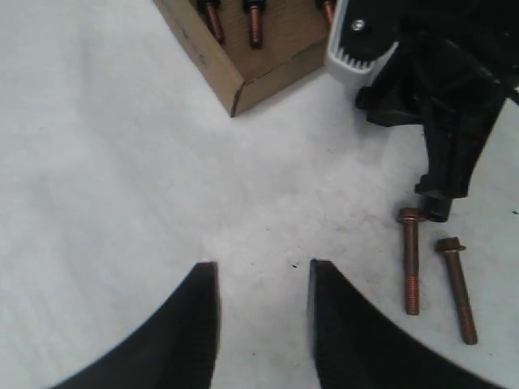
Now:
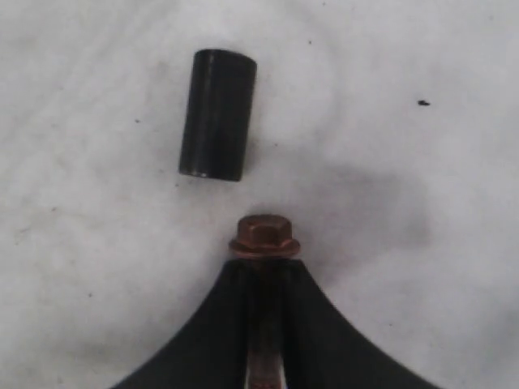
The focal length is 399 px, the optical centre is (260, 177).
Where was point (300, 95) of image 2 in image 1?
[475, 196]
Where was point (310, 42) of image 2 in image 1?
[480, 177]
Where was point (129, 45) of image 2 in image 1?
[415, 164]
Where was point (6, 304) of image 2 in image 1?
[359, 244]
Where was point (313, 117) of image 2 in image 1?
[479, 206]
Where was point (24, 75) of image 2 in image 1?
[380, 166]
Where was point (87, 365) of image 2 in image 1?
[383, 278]
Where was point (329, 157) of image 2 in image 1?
[485, 224]
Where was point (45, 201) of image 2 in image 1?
[379, 210]
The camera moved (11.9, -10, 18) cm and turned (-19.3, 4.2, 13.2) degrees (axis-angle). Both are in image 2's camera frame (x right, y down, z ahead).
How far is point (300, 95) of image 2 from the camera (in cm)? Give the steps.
Same point in image 1: (475, 196)
Lens distortion: small
With the camera's turn undone = (475, 196) rotated by (19.3, -4.2, -13.2) degrees = (433, 12)
Shift in x = 433 - 300 = 133 px
Pixels from centre = 433 - 260 = 173 px
Depth = (focal length * move right - pixels from centre * move ahead) / shift = (399 * 11.9 - 173 * 18) / 133 = (4748.1 - 3114) / 133 = 1634.1 / 133 = 12.3 cm
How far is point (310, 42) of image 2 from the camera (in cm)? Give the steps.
Same point in image 1: (480, 177)
Lens distortion: small
With the camera's turn undone = (480, 177) rotated by (19.3, -4.2, -13.2) degrees = (437, -10)
Shift in x = 437 - 310 = 127 px
Pixels from centre = 437 - 260 = 177 px
Depth = (focal length * move right - pixels from centre * move ahead) / shift = (399 * 11.9 - 177 * 18) / 127 = (4748.1 - 3186) / 127 = 1562.1 / 127 = 12.3 cm
